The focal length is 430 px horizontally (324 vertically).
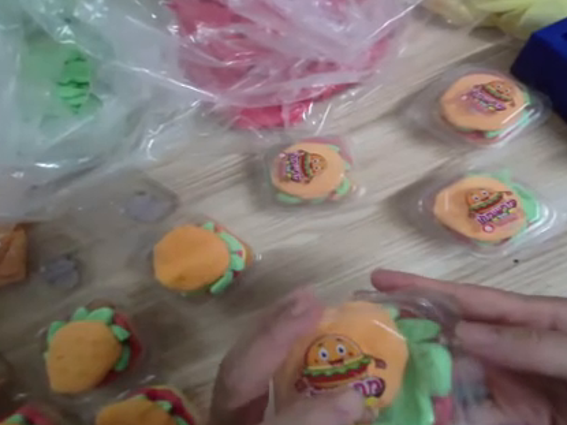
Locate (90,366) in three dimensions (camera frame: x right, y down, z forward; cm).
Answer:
(-13.1, 13.7, 33.8)

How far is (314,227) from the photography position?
0.351 meters

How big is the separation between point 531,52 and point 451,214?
176mm

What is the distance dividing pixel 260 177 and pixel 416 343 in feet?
0.706

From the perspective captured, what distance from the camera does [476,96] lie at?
0.287 m

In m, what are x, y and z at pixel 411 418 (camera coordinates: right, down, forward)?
(0.047, 0.096, 0.169)

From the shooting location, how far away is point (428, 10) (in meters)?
0.321

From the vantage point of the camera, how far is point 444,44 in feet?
1.127

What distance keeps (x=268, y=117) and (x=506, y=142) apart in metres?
0.198

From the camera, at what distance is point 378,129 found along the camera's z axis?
0.349 metres

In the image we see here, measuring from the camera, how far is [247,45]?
286mm

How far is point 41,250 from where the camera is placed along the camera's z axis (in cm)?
41.3

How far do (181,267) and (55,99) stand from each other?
22.2 cm

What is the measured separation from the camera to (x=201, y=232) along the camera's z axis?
332 mm

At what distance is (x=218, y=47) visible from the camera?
11.54 inches

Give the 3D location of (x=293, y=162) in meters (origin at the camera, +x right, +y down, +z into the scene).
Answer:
(0.008, -0.049, 0.316)
